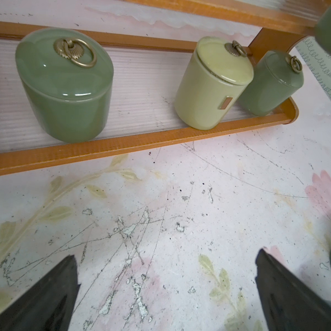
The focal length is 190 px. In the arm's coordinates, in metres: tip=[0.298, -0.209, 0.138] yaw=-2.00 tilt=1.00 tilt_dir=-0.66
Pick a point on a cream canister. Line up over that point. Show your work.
Cream canister: pixel (211, 86)
Where the gripper would land: (128, 265)
Offset right in the picture ≈ 0.062 m
Offset up in the picture ≈ 0.172 m
Picture right, in the arm's axes = (cos(yaw), sin(yaw)) = (cos(-2.00), sin(-2.00)) = (-0.416, -0.909)
Picture up, in the arm's axes = (-sin(yaw), cos(yaw)) = (0.909, -0.416)
Move = offset right × picture right + offset up × picture up = 0.062 × (-0.416, -0.909) + 0.172 × (0.909, -0.416) = (0.131, -0.128) m
New position = tip + move = (0.298, -0.209) + (0.131, -0.128) = (0.429, -0.337) m
Length of the move = √(0.131² + (-0.128)²) = 0.183 m
Lined up already (within 0.02 m)? 0.183 ≥ 0.02, so no
